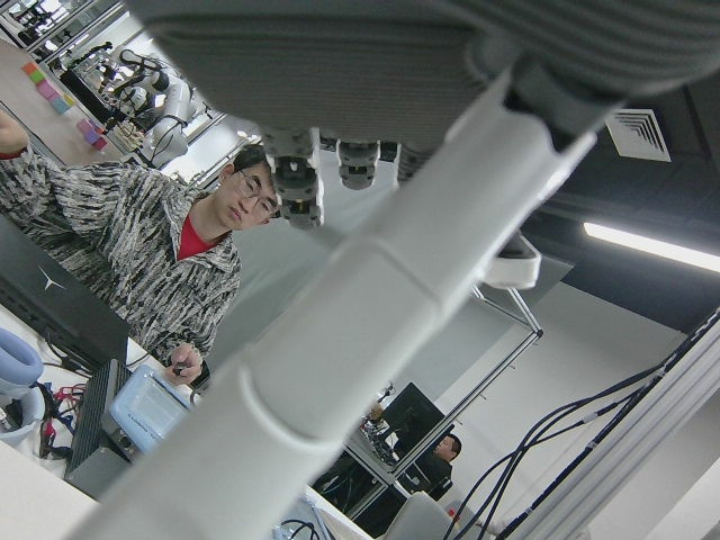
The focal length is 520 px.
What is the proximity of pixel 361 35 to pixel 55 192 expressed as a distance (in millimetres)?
1311

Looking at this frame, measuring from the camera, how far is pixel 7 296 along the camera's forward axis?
0.811m

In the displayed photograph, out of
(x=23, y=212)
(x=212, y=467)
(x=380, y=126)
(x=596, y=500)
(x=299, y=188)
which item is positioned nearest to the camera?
(x=212, y=467)

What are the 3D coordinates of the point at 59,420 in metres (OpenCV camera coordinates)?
(-0.412, 0.208, 0.707)

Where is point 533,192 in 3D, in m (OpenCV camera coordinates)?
(0.025, -0.011, 0.074)

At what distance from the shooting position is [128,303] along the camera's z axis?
49.11 inches

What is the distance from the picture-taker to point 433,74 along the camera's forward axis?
0.084m

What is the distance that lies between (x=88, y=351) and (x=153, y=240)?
0.468 meters

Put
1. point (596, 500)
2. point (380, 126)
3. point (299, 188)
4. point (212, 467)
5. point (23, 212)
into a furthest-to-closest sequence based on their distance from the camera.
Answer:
point (23, 212), point (596, 500), point (299, 188), point (380, 126), point (212, 467)

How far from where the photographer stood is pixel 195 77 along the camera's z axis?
0.294 feet

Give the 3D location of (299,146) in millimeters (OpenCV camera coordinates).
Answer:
(-16, -32, 137)

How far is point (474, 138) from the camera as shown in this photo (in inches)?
2.87

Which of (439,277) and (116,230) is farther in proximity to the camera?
(116,230)

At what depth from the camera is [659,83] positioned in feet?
0.220

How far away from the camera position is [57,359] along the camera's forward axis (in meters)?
0.812

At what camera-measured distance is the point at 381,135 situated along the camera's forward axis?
100 millimetres

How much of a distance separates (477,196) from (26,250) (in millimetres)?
1086

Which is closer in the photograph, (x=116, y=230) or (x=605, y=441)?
(x=605, y=441)

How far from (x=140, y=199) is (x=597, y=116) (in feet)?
4.372

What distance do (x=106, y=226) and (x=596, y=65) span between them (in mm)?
1323

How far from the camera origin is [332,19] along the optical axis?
0.076 meters

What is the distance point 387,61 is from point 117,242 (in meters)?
1.289

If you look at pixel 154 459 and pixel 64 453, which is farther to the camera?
pixel 64 453
